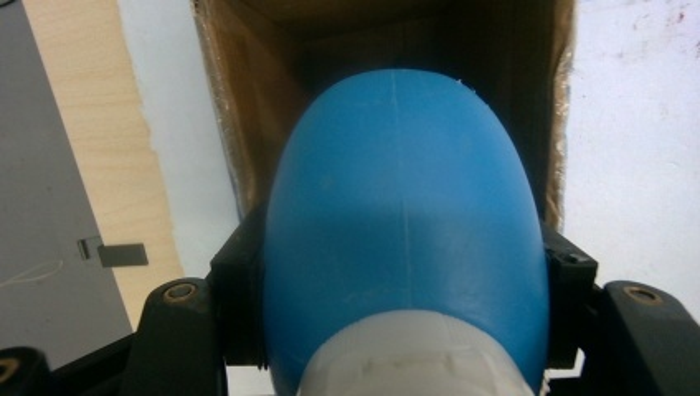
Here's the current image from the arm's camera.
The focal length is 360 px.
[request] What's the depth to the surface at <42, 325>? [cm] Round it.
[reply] 116
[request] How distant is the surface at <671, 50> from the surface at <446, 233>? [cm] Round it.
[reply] 28
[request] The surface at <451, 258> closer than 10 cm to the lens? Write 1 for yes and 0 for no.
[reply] 1
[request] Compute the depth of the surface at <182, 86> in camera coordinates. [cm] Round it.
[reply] 27
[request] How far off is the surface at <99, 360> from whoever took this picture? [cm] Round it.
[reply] 6
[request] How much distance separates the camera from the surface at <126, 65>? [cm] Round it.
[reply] 28
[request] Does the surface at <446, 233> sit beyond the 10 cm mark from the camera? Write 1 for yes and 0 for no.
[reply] 0
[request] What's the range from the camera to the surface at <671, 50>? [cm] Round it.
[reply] 24
